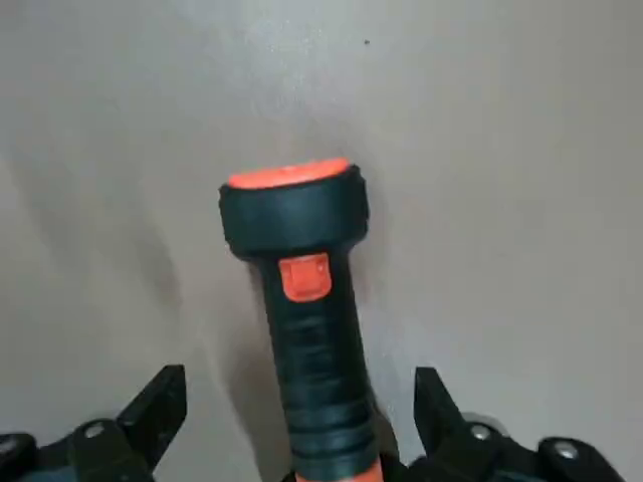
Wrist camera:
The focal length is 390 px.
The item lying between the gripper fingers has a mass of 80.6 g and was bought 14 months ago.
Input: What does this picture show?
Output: A dark flashlight with orange parts lies on a plain light grey surface, with a black gripper finger on either side of it.
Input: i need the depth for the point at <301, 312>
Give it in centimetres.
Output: 12.4
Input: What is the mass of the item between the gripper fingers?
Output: Its mass is 80.6 g.
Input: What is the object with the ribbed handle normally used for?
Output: It is normally used to light up dark places.
